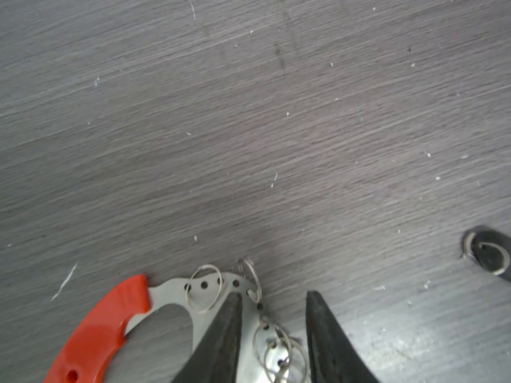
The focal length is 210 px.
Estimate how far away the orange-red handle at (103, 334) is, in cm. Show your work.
True size ~ 2.6 cm
Opposite edges: (82, 321), (120, 346)
Size in pixels = sqrt((120 - 82)**2 + (346 - 321)**2) = 45 px
Distance from the camera = focal length * true size / size in pixels = 210 * 2.6 / 45 = 12.1 cm
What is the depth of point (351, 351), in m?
0.07
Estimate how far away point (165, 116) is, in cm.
14.4
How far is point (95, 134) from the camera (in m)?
0.14
